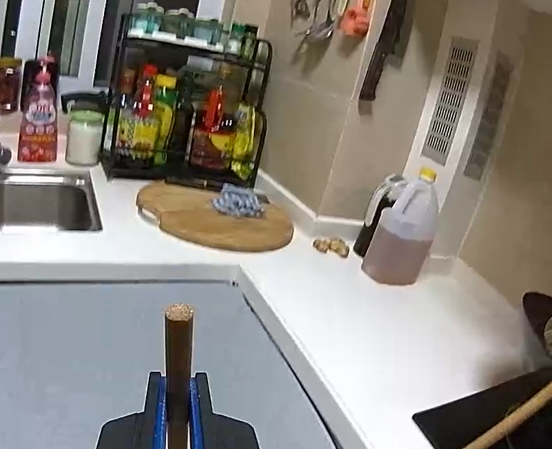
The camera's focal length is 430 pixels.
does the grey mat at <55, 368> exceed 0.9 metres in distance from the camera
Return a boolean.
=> False
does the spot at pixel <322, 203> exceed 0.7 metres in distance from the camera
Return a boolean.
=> True
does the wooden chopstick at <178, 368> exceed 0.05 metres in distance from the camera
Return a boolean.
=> True
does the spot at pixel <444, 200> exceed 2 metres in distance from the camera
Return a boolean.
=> False
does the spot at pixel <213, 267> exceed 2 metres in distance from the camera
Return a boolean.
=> False
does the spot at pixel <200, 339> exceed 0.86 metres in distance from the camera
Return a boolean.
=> False
